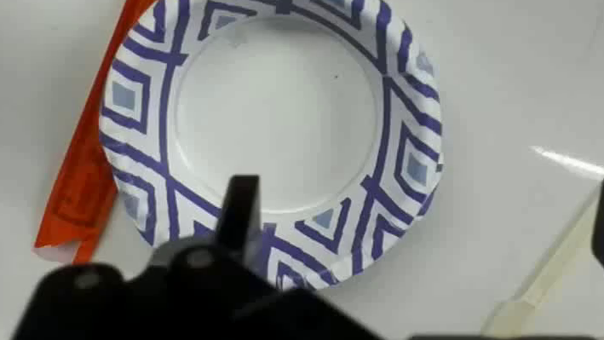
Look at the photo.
**If I'm looking through this camera, how far away is the surface at (579, 14)?
A: 300 millimetres B: 1447 millimetres C: 659 millimetres D: 137 millimetres**
A

**camera to the surface at (416, 313) distance pls
A: 685 millimetres B: 344 millimetres C: 1364 millimetres D: 2717 millimetres**
B

**What's the distance from my viewpoint to the surface at (575, 39)?
A: 479 millimetres B: 304 millimetres**
B

